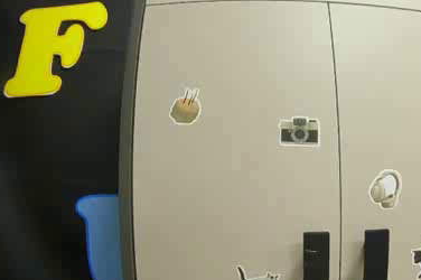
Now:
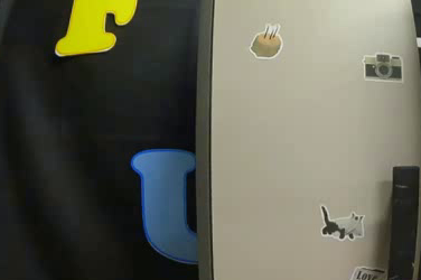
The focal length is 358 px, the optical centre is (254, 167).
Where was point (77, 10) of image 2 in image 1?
[26, 50]
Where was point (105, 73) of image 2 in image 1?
[52, 115]
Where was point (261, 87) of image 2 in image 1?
[179, 153]
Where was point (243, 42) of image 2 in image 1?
[163, 106]
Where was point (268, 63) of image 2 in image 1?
[186, 129]
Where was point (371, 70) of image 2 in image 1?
[286, 134]
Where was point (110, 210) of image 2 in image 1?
[56, 250]
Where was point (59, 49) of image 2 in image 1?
[8, 90]
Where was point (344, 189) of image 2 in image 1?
[259, 251]
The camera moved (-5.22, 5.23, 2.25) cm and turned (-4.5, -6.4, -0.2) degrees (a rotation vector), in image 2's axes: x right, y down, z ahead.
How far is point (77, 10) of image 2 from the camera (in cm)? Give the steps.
Match in image 1: (26, 50)
Lens distortion: too large to triangulate
Depth ≈ 82.5 cm
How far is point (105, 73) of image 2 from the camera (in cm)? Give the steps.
Match in image 1: (52, 115)
Lens distortion: too large to triangulate
Depth ≈ 83.3 cm
